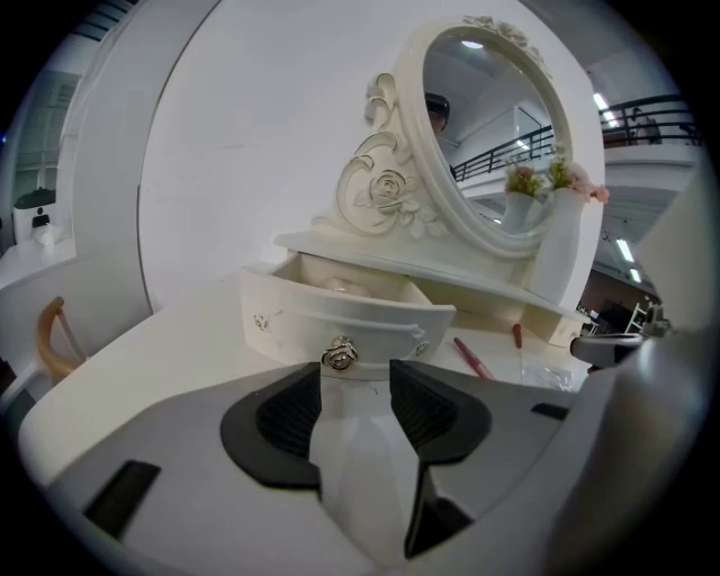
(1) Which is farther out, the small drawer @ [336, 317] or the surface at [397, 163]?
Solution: the surface at [397, 163]
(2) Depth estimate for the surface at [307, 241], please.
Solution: approximately 19.7 centimeters
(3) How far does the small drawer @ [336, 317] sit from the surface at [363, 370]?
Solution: approximately 5.1 centimeters
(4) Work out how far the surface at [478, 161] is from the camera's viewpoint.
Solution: approximately 340.5 centimeters
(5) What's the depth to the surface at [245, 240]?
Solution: approximately 30.7 centimeters
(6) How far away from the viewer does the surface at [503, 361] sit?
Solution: approximately 18.3 centimeters
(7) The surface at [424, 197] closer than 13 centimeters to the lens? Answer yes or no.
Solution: no
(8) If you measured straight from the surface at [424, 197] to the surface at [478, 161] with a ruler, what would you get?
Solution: approximately 548.3 centimeters
